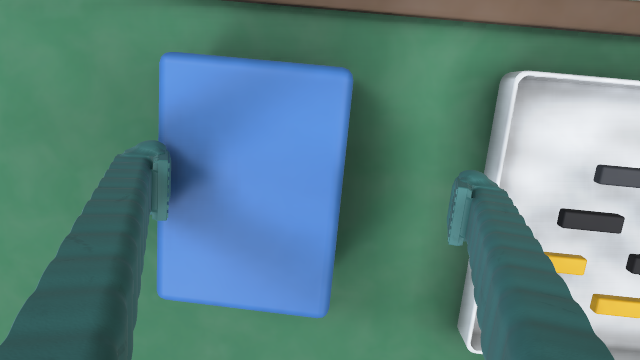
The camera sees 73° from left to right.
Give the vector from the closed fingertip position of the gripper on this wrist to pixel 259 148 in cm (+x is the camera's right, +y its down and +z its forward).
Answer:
(-3.5, -2.7, -1.5)

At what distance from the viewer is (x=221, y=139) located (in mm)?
289

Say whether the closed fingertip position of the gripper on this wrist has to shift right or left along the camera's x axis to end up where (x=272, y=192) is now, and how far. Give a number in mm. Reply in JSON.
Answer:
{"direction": "left", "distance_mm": 27}

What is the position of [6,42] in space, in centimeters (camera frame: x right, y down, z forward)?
(-27.1, -11.9, 37.3)

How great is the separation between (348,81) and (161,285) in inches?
7.80

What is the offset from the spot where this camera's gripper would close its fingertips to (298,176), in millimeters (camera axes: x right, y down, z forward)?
(-9, -8, -13)

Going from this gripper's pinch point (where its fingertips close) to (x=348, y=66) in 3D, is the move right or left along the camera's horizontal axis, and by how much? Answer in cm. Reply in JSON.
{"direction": "right", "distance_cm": 3.0}

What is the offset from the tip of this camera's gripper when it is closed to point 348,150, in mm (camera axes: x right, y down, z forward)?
(31, -32, 75)

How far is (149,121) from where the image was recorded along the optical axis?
1.250 ft

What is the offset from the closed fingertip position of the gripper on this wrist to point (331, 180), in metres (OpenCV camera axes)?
(0.013, -0.005, -0.014)

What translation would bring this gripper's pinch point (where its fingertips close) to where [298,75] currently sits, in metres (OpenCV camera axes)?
(-0.008, -0.073, -0.026)

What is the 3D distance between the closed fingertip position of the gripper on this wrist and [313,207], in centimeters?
1.6

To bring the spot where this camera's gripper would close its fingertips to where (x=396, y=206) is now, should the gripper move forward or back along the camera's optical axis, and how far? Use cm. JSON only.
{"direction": "forward", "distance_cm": 8.3}

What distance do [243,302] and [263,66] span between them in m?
0.167

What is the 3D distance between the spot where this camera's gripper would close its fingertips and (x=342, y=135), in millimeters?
45

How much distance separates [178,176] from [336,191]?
0.109m

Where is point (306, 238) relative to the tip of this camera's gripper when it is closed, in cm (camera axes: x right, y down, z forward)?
(-0.4, 3.5, -0.4)

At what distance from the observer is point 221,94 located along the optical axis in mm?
283

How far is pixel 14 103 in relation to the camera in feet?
1.259

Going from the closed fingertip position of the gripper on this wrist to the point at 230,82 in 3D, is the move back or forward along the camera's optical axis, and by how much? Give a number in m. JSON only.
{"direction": "back", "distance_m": 0.022}
